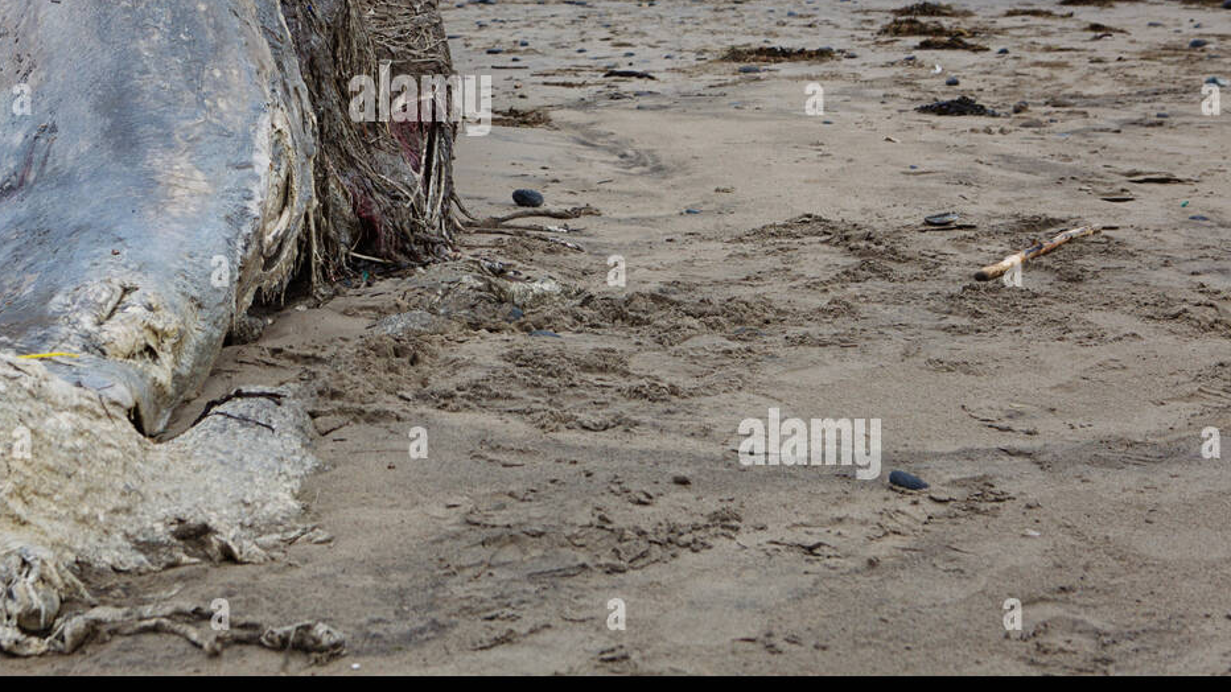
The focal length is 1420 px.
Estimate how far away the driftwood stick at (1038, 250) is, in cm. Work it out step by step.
Edge pixels: (978, 281), (1095, 225)
Real size ≈ 36.4 cm
Apparent size = √((1095 − 978)² + (281 − 225)²) = 130 px
Distance from the camera = focal length × real size ÷ apparent size = 1420 × 36.4 ÷ 130 = 397.6 cm
